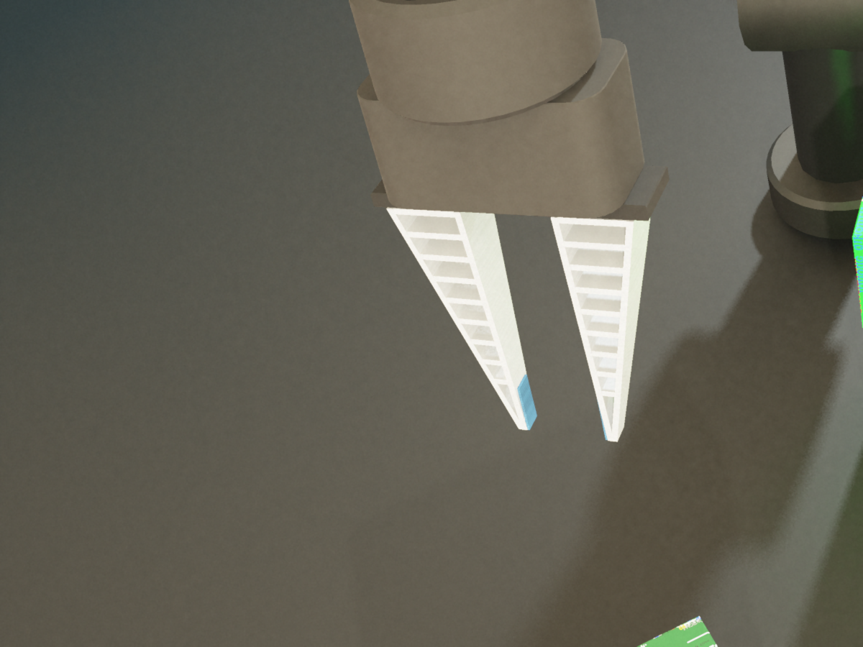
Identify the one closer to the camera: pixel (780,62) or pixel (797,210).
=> Pixel (797,210) is closer.
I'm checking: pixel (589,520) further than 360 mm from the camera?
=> Yes
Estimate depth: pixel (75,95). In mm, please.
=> Depth: 1352 mm.
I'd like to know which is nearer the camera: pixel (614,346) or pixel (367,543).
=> Should be pixel (614,346).
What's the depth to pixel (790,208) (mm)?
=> Approximately 929 mm.
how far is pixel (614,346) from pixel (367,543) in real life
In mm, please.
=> 430 mm or so.
